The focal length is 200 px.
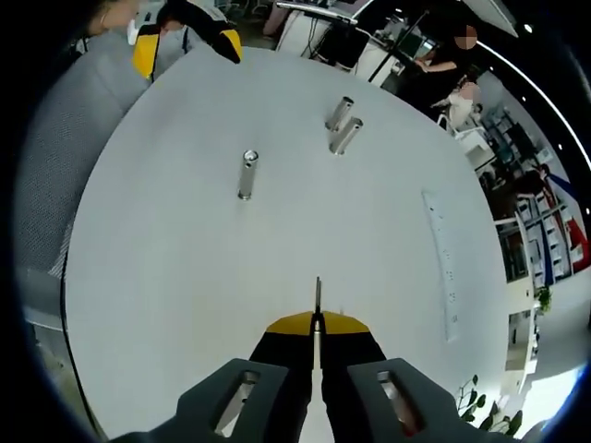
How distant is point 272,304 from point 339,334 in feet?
0.372

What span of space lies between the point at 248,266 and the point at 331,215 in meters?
0.117

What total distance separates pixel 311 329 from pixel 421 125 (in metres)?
0.708

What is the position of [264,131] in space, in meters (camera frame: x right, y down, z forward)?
(-0.063, -0.137, 0.256)

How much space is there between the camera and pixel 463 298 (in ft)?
0.967

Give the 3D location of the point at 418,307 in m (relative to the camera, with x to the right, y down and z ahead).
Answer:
(0.167, 0.123, 0.242)

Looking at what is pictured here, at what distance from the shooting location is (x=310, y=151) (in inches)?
10.66

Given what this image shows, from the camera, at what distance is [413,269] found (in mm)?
263

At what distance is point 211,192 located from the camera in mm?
196

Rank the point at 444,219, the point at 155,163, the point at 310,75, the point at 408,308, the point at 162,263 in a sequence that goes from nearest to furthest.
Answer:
the point at 162,263 → the point at 155,163 → the point at 408,308 → the point at 444,219 → the point at 310,75

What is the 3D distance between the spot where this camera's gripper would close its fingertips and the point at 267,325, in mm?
70

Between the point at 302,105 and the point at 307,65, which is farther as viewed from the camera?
the point at 307,65

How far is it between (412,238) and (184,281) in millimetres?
318

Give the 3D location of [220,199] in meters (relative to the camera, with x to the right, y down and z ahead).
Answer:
(-0.096, -0.028, 0.197)

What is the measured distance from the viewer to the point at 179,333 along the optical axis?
5.24 inches

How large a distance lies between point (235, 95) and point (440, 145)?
2.142 ft

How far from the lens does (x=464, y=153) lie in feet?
2.266

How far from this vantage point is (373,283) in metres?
0.228

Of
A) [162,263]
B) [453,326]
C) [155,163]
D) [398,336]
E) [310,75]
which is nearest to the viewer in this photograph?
[162,263]

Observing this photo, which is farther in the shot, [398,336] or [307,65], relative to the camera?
[307,65]

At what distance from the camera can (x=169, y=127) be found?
0.202 m

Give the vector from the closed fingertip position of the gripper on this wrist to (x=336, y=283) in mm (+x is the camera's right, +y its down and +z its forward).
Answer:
(28, 3, 85)

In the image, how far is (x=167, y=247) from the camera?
0.518ft

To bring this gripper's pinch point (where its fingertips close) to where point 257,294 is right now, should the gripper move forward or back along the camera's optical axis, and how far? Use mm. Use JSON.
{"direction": "forward", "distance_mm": 51}

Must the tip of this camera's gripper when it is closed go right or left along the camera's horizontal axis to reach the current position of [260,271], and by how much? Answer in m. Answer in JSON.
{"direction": "left", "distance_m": 0.051}

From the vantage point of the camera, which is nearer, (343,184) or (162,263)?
(162,263)

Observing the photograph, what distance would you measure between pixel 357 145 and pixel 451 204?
295 millimetres
